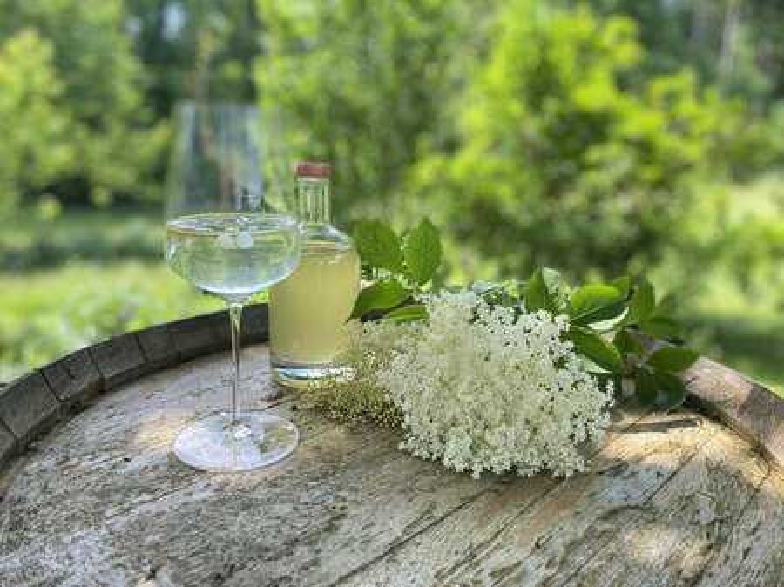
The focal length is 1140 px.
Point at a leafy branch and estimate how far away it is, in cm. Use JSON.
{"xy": [588, 309], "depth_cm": 84.8}
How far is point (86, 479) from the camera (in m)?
0.750
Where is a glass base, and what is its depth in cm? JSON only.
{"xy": [236, 441], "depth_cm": 80.4}
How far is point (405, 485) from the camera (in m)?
0.756
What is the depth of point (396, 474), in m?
0.769
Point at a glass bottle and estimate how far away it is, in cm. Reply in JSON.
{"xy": [314, 290], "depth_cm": 89.8}
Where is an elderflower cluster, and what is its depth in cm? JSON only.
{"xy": [478, 389], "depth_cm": 78.0}
